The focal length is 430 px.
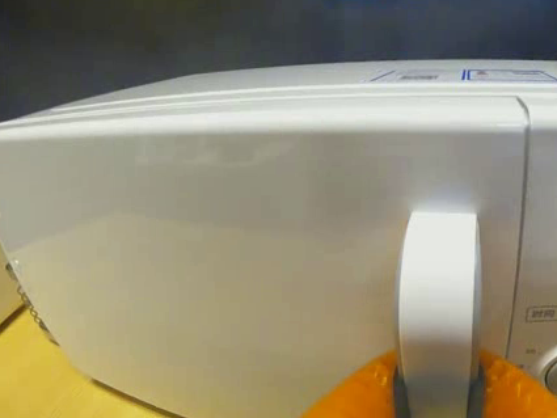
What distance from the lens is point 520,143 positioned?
9.0 cm

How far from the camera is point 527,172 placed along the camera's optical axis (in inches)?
3.63

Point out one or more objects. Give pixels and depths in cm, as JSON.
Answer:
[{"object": "white microwave", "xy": [323, 244], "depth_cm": 12.6}]

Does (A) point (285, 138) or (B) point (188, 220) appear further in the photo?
(B) point (188, 220)

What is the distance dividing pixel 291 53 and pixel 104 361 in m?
0.46

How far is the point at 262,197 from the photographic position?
12.7cm

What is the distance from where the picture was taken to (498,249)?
105mm

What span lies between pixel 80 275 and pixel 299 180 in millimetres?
142

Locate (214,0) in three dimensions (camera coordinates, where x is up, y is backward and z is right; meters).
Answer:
(0.325, -0.544, -0.117)

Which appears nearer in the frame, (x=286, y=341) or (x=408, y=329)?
(x=408, y=329)

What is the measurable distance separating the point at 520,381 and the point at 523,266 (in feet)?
0.13

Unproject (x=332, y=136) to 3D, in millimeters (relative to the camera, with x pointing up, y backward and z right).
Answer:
(21, -110, 14)

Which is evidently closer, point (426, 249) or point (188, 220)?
point (426, 249)

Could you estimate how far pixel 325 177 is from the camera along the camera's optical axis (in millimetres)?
116

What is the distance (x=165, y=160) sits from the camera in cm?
13.7

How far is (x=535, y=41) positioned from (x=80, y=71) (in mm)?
725

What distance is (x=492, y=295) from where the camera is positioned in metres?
0.11

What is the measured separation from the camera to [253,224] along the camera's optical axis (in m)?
0.13
